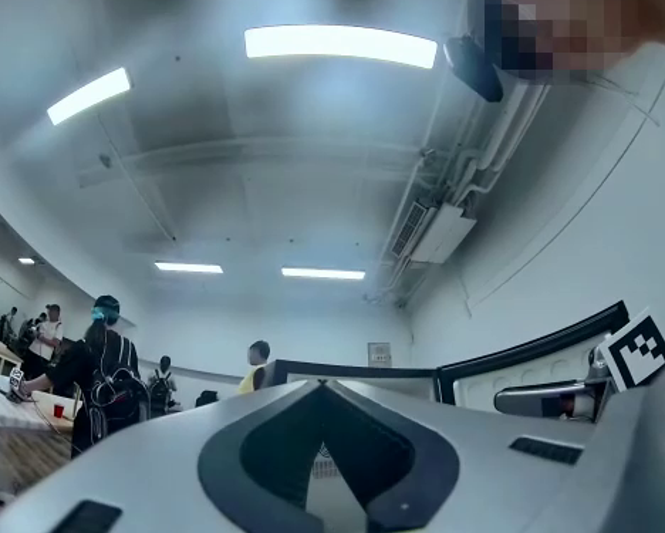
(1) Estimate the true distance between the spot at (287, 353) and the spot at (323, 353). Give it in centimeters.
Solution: Looks like 68.1 cm.
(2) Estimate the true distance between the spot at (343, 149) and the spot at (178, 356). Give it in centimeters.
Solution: Looks like 461.4 cm.
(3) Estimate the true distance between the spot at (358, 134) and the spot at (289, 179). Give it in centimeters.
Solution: Looks like 100.6 cm.
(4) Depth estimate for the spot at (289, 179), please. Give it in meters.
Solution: Looks like 2.586 m.
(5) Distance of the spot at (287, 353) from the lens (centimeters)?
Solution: 383.9 cm.
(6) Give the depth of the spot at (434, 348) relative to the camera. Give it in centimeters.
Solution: That's 332.2 cm.
